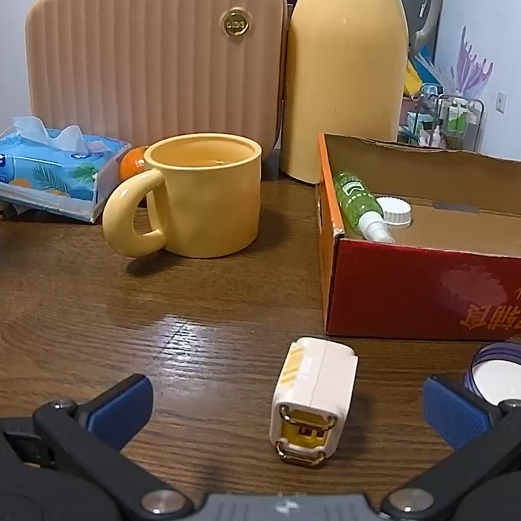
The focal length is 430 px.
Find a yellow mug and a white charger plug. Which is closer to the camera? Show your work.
Yellow mug: at (200, 183), depth ≈ 29.5 cm
White charger plug: at (311, 403), depth ≈ 17.1 cm
Depths: 17.1 < 29.5
Closer to the camera: white charger plug
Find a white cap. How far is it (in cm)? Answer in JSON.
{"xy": [396, 211], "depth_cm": 39.1}
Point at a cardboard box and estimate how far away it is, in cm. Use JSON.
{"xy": [456, 275], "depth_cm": 23.3}
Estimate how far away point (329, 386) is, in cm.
18.0
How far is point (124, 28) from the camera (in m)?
0.371
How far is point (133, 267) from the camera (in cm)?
31.8
